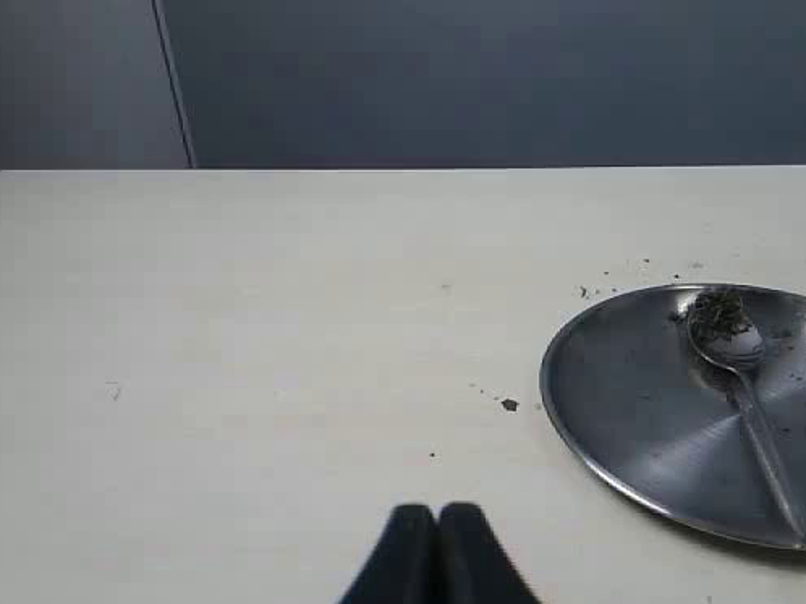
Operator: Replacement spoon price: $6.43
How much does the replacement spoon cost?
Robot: $6.43
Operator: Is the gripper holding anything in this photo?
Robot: No, the gripper isn't holding anything.
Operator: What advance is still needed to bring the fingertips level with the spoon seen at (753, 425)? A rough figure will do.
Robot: Roughly 246 millimetres.
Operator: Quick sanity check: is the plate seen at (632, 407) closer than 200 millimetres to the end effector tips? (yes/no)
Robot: No.
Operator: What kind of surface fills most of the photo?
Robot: A pale, off-white tabletop
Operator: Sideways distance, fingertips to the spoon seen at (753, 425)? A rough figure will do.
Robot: Right 155 millimetres.
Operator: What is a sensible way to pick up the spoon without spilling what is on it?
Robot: Grip the handle and keep it level
